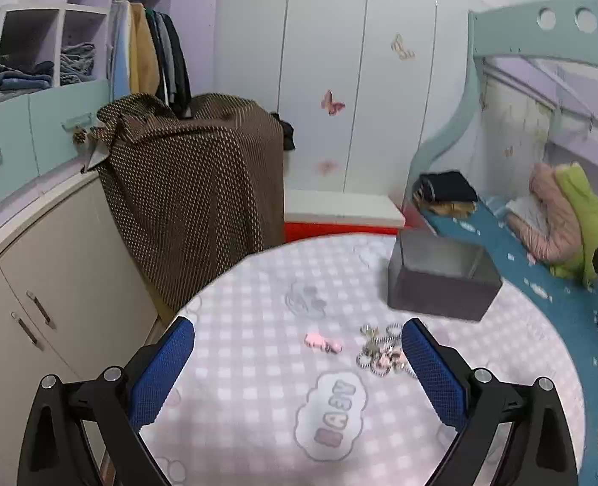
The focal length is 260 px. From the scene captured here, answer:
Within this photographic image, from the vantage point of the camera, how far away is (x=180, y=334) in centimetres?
9.4

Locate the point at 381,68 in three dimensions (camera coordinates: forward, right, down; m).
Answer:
(1.075, 0.422, -0.895)

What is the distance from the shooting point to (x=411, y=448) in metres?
0.160

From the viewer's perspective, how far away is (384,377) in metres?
0.228

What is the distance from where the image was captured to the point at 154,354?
7.4 cm

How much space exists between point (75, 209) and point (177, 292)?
0.473 m

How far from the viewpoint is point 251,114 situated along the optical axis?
0.761 metres

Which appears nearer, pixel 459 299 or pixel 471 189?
pixel 459 299

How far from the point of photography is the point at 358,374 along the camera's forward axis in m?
0.232

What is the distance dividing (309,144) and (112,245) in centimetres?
105.0

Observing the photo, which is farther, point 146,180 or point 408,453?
point 146,180

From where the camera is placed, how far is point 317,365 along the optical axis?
0.240 metres

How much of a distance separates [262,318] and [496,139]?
1.753 m

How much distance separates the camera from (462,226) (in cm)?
111.1

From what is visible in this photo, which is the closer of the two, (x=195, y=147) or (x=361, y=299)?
(x=361, y=299)

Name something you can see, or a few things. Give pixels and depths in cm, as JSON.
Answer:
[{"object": "round table", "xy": [255, 441], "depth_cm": 17.0}, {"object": "small pink clip", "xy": [323, 342], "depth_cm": 26.4}, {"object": "dark grey box", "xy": [442, 279], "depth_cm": 26.5}, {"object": "cloth-draped cabinet", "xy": [192, 185], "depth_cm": 64.1}]

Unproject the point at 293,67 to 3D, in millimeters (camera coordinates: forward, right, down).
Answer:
(1090, -26, -875)

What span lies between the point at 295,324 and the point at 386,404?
5.28 inches
